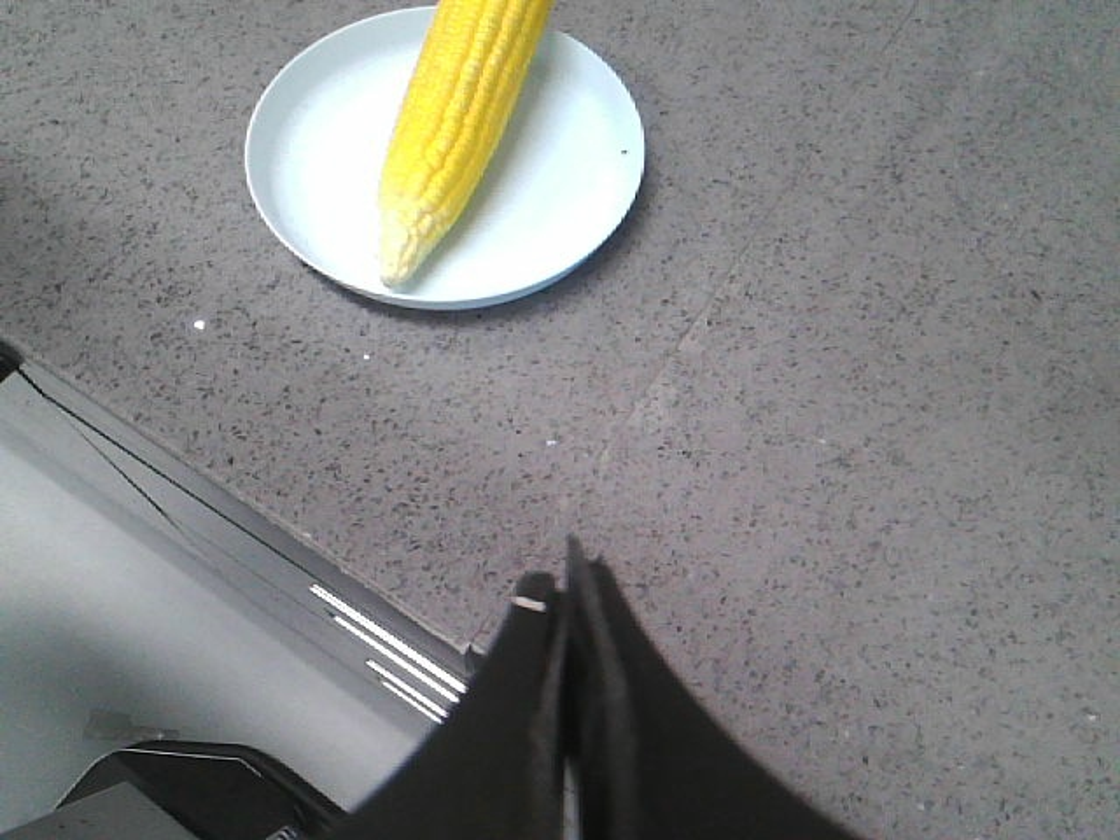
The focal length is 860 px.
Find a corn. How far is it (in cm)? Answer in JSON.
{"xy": [480, 42], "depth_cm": 38.0}
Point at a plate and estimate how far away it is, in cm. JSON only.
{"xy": [557, 188], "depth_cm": 41.2}
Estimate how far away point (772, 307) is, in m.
0.390
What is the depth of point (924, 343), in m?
0.383
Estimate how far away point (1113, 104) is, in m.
0.463
